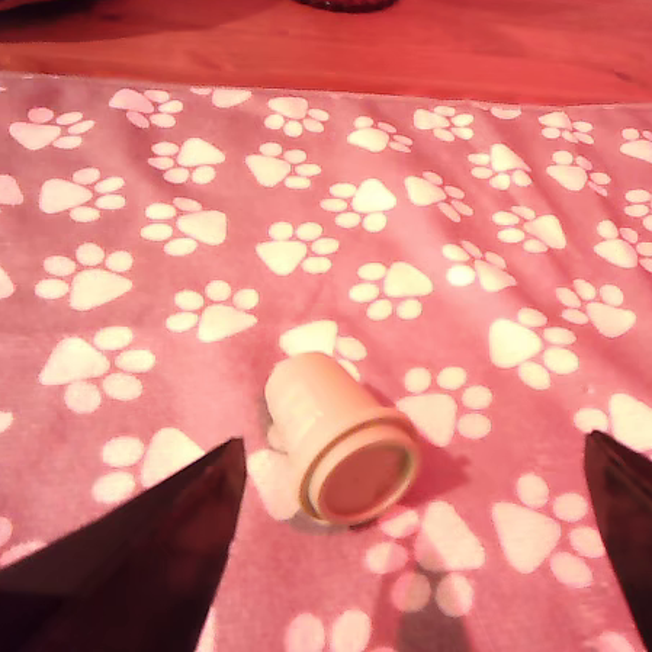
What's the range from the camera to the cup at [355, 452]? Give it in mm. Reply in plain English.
In this image, the depth of the cup at [355, 452] is roughly 164mm.
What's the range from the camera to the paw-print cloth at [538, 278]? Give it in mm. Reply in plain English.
In this image, the depth of the paw-print cloth at [538, 278] is roughly 264mm.
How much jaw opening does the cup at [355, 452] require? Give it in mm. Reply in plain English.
In reality, the cup at [355, 452] is 32mm wide.
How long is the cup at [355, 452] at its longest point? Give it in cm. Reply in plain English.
Measured along its longest side, the cup at [355, 452] is about 5.0cm.
